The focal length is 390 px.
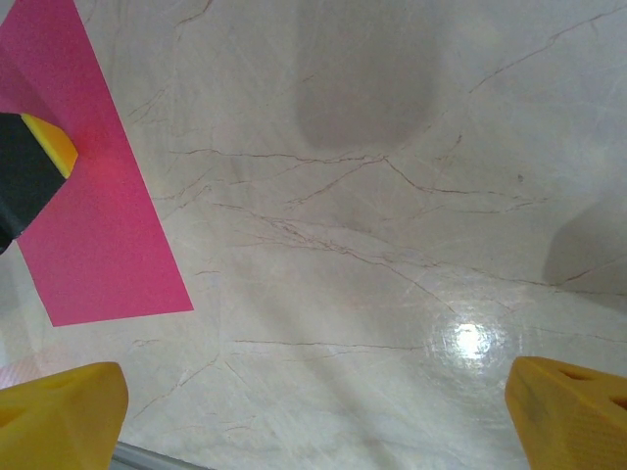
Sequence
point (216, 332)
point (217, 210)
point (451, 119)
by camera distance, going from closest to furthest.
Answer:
point (451, 119) < point (217, 210) < point (216, 332)

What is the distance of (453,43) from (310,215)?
74mm

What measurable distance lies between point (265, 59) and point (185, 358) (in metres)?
0.17

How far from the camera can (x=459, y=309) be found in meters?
0.13

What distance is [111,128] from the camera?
198 mm

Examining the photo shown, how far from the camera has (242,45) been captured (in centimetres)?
14.1

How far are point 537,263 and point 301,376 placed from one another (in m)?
0.11

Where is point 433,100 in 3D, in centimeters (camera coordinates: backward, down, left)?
(-11.2, -4.0, -3.6)

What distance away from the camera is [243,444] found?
0.720 ft

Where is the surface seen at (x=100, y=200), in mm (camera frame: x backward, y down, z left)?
(-225, -21, 122)

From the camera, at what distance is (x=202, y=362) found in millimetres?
217

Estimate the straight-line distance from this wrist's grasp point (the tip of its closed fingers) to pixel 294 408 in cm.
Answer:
10.6

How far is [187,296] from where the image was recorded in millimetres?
206

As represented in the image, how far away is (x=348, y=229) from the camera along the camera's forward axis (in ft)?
0.46

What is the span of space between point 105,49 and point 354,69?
0.13 metres

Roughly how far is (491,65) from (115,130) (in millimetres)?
177

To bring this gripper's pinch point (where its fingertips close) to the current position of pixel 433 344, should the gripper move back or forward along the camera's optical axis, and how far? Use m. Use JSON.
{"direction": "forward", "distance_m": 0.043}

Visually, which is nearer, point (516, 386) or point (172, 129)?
point (516, 386)

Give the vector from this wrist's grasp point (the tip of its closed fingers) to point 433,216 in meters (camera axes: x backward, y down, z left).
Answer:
(-0.030, -0.041, -0.038)

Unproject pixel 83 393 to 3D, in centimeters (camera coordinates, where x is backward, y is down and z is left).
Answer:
(-7.9, 3.2, 4.7)

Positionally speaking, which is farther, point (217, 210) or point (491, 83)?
point (217, 210)

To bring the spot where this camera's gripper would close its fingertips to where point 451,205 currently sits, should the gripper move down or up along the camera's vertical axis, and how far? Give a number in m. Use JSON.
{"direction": "up", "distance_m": 0.045}

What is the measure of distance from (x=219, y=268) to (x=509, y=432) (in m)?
0.13

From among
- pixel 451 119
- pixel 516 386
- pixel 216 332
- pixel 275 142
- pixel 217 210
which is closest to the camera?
pixel 516 386

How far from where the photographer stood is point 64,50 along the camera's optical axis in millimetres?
200

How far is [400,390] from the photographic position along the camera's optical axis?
0.491ft
